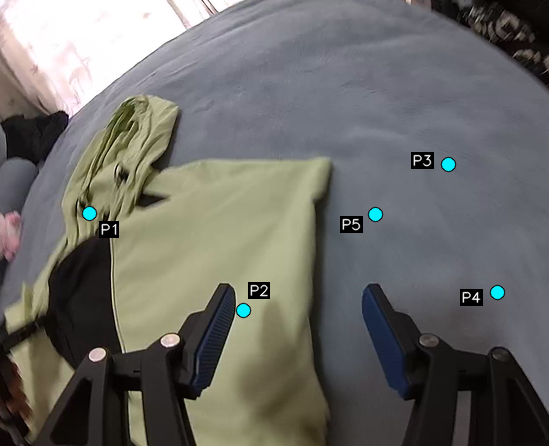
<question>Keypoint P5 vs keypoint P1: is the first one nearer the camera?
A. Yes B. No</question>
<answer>A</answer>
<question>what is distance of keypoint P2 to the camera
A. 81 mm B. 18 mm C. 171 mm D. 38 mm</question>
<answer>C</answer>
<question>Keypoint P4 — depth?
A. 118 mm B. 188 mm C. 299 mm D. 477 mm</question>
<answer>A</answer>
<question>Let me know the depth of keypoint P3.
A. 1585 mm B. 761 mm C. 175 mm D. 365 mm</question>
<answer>C</answer>
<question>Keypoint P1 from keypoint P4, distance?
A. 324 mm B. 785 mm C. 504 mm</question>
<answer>C</answer>
